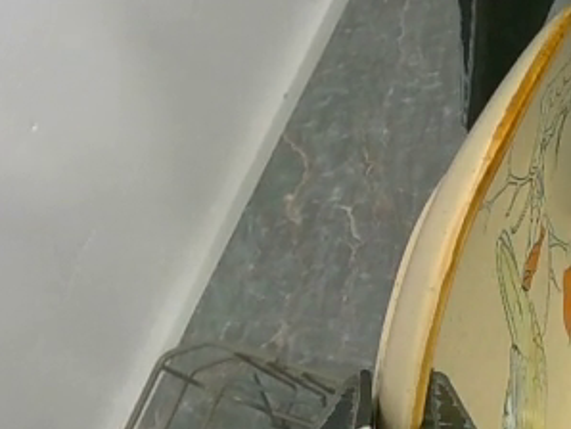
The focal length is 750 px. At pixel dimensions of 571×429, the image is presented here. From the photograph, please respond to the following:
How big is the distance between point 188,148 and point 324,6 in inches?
8.73

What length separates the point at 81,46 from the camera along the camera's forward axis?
606mm

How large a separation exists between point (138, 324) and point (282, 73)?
0.283 meters

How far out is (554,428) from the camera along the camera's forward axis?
210mm

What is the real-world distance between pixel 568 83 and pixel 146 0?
0.508 m

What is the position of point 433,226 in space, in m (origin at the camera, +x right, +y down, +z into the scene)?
(0.026, 0.002, 0.129)

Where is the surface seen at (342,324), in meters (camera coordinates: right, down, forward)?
(0.046, 0.090, 0.607)

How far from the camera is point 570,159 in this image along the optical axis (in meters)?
0.207

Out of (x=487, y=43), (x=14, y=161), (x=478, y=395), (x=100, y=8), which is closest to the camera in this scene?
(x=478, y=395)

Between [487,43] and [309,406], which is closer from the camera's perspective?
[487,43]

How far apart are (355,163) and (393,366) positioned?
569mm

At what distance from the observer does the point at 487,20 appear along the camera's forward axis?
21.1cm

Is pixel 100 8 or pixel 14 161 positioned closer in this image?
pixel 14 161

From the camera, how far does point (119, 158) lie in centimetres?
64.6

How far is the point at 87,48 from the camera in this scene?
0.611 m

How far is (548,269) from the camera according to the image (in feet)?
0.668

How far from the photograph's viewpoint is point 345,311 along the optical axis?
610 mm

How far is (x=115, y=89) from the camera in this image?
24.98 inches

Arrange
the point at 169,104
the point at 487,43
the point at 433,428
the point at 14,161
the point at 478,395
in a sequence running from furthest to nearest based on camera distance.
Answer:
the point at 169,104, the point at 14,161, the point at 487,43, the point at 478,395, the point at 433,428

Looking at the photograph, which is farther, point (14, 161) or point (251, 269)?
point (251, 269)

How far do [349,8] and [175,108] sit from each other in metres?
0.222

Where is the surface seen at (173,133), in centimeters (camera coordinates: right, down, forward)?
(-9.4, -6.9, 68.5)

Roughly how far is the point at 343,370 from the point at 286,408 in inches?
2.21
